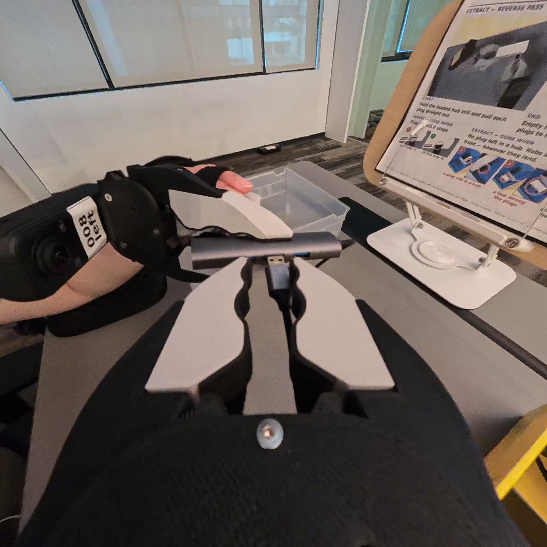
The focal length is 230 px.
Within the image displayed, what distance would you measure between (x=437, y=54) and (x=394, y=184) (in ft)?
0.560

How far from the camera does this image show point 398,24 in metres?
3.002

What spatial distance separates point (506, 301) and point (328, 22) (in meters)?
3.552

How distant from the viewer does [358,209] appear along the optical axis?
1.913 feet

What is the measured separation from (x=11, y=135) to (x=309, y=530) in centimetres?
301.0

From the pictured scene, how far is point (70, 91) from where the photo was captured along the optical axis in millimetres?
1909

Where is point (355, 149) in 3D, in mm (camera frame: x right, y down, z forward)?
(1045, -1570, 2917)

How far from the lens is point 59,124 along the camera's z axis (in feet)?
6.388

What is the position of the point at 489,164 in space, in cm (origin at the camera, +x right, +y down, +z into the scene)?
(27.0, -13.6, 28.7)

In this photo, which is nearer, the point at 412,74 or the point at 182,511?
the point at 182,511

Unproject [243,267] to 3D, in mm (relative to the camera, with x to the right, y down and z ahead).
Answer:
(-15, -3, 117)

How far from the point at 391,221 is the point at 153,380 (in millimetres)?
593

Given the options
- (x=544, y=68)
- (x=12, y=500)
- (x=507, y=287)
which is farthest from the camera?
(x=507, y=287)

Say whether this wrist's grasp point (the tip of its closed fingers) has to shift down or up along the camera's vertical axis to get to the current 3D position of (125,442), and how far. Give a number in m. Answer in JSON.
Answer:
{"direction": "down", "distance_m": 0.045}

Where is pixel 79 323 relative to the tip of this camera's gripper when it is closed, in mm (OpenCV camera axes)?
(-304, 85, 215)

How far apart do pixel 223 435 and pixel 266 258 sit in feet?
0.401

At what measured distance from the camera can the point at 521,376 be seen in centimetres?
29.7

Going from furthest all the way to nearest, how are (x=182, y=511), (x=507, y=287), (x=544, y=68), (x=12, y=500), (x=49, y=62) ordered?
(x=49, y=62) → (x=507, y=287) → (x=12, y=500) → (x=544, y=68) → (x=182, y=511)

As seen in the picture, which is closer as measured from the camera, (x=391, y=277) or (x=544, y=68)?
(x=544, y=68)

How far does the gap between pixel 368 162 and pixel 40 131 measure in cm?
277.2

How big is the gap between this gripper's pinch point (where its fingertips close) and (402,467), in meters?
0.113

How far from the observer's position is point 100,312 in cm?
37.1

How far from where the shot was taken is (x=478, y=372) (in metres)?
0.303

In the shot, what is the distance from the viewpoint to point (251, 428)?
51 millimetres

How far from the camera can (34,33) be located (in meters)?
1.667

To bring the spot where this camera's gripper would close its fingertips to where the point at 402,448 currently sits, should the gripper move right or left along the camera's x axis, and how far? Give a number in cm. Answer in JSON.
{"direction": "right", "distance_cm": 2.8}

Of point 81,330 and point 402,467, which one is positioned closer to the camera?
point 402,467
